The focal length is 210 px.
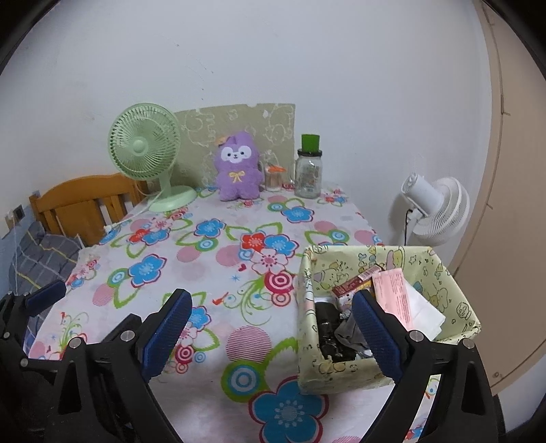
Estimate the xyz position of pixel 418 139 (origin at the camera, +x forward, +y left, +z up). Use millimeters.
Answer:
(639, -598, 382)

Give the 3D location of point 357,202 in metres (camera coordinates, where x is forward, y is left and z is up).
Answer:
(0.789, -0.344, 0.123)

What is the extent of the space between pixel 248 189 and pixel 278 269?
31.3cm

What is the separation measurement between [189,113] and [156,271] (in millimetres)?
534

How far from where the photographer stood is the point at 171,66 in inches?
18.94

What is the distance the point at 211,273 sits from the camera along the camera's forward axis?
1.171 feet

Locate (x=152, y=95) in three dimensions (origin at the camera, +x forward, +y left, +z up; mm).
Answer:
(528, 416, 482)

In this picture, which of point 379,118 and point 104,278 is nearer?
point 104,278

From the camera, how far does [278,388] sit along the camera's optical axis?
0.627 ft

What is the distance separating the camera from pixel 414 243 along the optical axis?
71.6cm

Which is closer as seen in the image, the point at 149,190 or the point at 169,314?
the point at 169,314

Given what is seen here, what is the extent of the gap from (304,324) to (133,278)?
33.6 cm

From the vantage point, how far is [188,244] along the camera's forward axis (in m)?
0.432

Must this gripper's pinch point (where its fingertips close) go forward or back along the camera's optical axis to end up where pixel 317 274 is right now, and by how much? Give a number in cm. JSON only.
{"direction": "forward", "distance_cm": 13.5}

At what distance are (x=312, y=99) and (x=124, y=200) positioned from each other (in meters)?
0.826

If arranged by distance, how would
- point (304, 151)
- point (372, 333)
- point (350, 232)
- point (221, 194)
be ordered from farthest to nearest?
point (221, 194)
point (304, 151)
point (350, 232)
point (372, 333)

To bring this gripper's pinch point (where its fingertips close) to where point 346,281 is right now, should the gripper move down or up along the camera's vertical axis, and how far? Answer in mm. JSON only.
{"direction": "down", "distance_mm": 25}

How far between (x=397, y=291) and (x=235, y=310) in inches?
8.66

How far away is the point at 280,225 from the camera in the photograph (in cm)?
49.1

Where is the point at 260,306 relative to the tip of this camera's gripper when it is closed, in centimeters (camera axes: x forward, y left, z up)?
(16.9, 1.7, -7.1)

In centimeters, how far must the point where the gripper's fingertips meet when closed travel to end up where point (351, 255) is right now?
15.7

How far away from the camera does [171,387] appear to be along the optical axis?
0.181 m

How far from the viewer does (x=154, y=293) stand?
311mm

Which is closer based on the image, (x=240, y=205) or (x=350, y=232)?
(x=350, y=232)

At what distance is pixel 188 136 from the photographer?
24.79 inches

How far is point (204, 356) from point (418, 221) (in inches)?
31.64

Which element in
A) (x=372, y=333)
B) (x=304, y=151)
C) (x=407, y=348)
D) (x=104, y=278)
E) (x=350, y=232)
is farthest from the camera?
(x=304, y=151)
